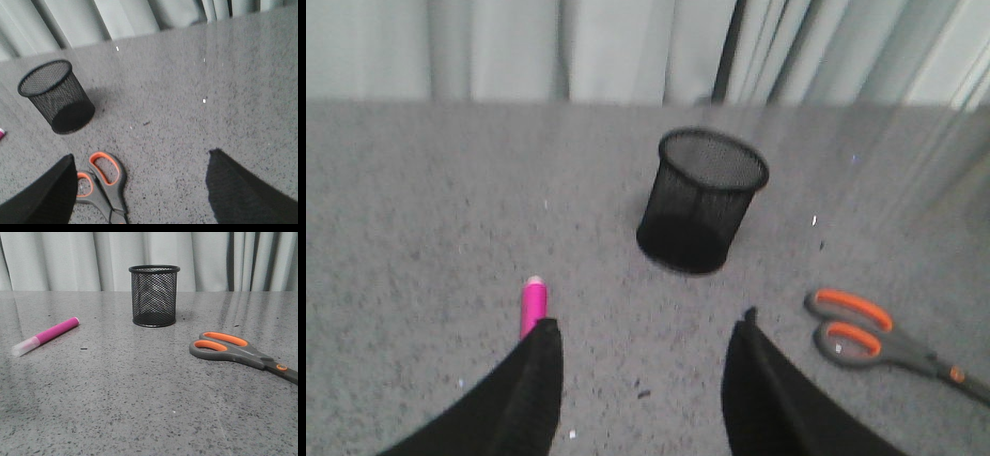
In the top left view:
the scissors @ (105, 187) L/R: left
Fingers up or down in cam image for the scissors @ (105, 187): down
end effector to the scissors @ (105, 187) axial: 157 mm
